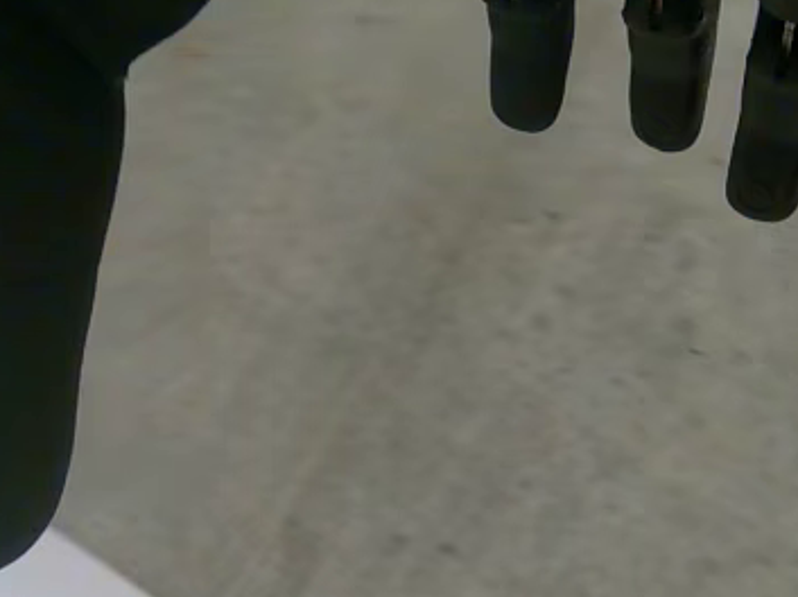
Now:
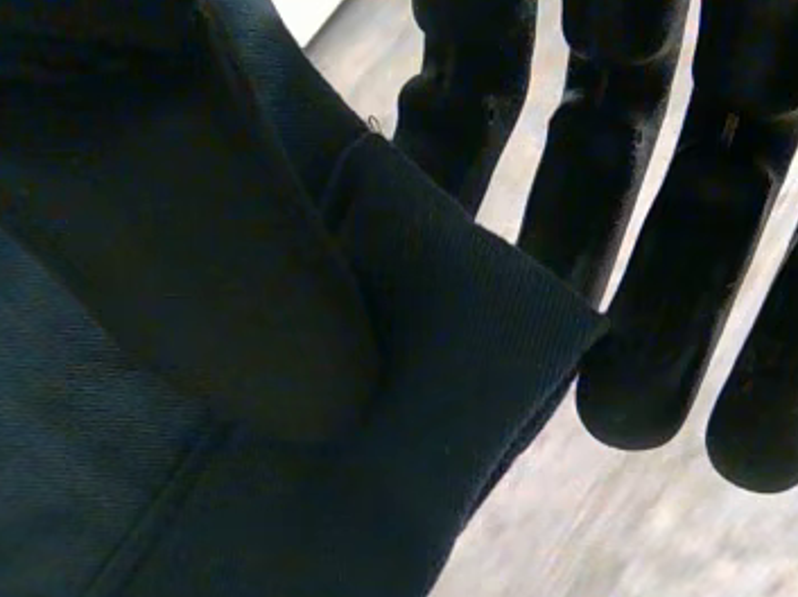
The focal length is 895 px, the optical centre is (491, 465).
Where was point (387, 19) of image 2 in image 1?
out of view
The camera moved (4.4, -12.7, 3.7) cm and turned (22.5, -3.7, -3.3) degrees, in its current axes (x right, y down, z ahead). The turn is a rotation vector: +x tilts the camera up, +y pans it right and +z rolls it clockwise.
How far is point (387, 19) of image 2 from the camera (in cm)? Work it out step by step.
Same point in image 1: out of view, so can't triangulate
Depth ~ 82.8 cm
